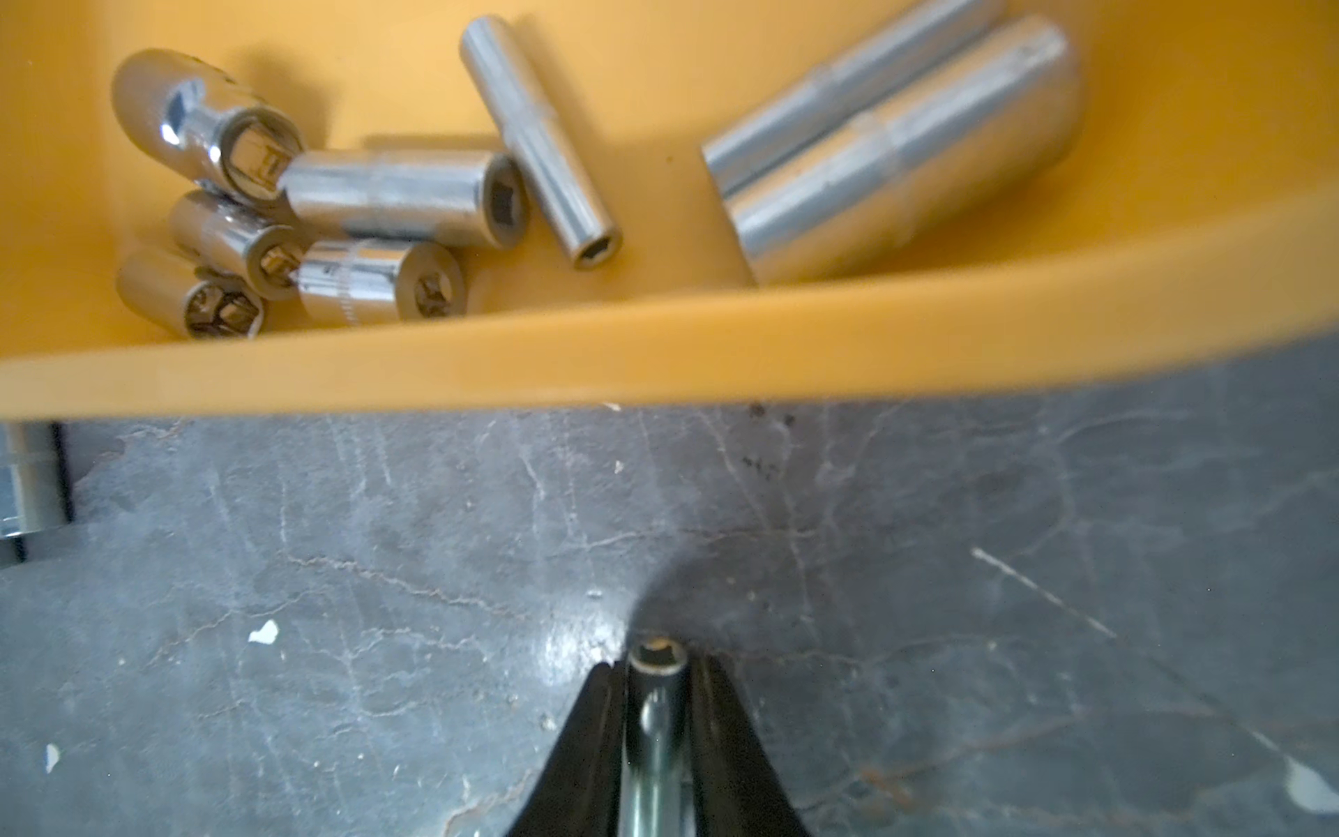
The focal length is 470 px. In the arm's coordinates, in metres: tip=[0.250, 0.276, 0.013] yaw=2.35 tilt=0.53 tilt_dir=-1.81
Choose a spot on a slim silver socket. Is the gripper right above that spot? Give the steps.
Slim silver socket: pixel (655, 681)
Where the gripper would land: (658, 684)
Error right in the image ≈ 0.002 m
Error up in the image ≈ 0.006 m
Image right, in the arm's axes = (cos(yaw), sin(yaw)) = (cos(2.35), sin(2.35)) = (-0.703, 0.711)
Image up, in the arm's axes = (-sin(yaw), cos(yaw)) = (-0.711, -0.703)
Move = error right * image right + error up * image up = 0.002 * (-0.703, 0.711) + 0.006 * (-0.711, -0.703) = (-0.006, -0.003) m
Goal = tip + move = (0.250, 0.276) + (-0.006, -0.003) = (0.244, 0.273) m
Distance to move = sqrt((-0.006)^2 + (-0.003)^2) = 0.007 m
Lined up (within 0.02 m)? 0.007 < 0.02, so yes
